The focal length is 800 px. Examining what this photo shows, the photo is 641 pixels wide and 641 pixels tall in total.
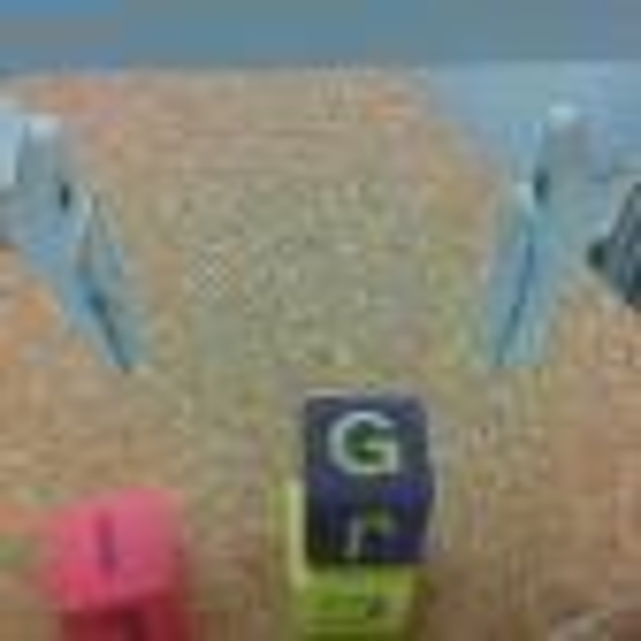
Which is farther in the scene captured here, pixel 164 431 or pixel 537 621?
pixel 164 431

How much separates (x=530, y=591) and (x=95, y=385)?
17.8cm

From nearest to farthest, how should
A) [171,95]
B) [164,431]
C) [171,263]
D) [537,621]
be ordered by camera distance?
1. [537,621]
2. [164,431]
3. [171,263]
4. [171,95]

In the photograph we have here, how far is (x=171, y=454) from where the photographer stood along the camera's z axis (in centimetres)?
29.7

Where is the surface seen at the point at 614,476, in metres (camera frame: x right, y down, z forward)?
(0.103, 0.056, 0.292)

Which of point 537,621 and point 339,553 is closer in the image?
point 339,553

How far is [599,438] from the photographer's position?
30.3 cm

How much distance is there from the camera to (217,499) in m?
0.284

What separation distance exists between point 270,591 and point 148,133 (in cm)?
26.9

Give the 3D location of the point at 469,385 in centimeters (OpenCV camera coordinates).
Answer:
(5.6, 2.5, 32.0)

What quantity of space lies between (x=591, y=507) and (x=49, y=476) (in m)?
0.192

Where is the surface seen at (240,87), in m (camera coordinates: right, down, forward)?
(-0.051, -0.137, 0.470)

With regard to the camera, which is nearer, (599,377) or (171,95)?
(599,377)

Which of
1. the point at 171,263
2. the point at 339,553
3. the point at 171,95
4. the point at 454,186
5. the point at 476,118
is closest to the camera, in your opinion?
the point at 339,553

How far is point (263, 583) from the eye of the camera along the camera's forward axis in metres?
0.264

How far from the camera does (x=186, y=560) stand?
0.268m

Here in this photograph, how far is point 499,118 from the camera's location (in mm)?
755

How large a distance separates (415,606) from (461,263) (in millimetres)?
165

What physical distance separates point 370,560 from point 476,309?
0.152 metres

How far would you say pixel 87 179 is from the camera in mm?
407

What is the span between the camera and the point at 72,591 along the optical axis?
0.738ft

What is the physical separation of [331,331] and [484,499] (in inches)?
3.78

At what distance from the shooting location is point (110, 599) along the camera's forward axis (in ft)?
0.734
